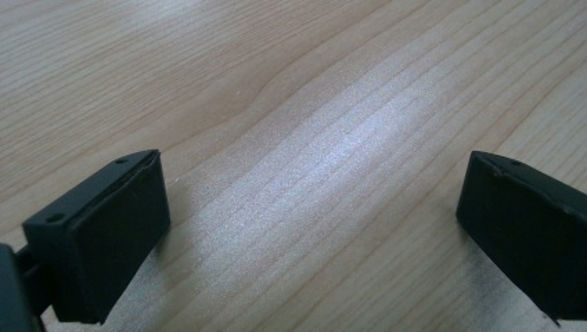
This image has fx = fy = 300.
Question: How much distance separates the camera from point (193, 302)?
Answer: Roughly 8.5 cm.

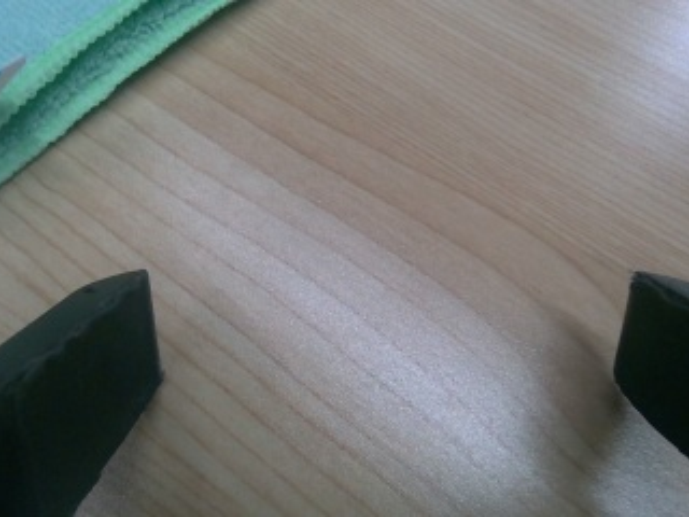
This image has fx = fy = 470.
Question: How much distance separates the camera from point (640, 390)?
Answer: Roughly 8.1 cm.

